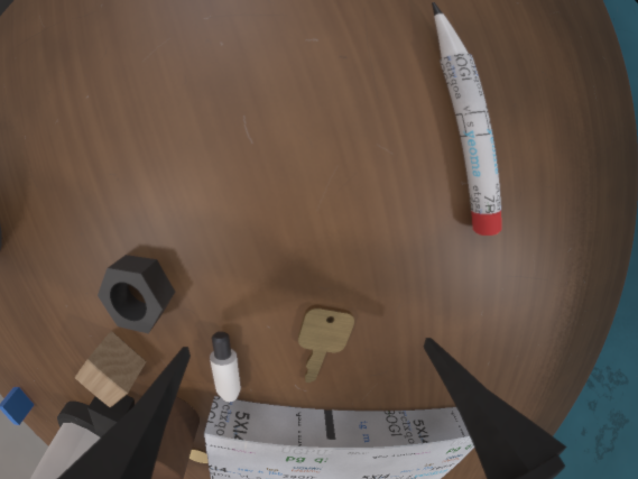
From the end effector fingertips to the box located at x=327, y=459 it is 8 cm.
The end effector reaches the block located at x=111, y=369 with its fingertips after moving 11 cm left, 2 cm down and 0 cm forward.
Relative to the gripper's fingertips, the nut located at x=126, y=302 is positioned 9 cm left, 1 cm up and 1 cm forward.
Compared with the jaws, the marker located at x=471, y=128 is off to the right.
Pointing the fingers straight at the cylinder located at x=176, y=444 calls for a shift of 8 cm left and 7 cm down.
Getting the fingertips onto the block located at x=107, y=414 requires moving 13 cm left, 7 cm down and 0 cm forward.
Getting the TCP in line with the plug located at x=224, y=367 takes 4 cm left and 2 cm down.
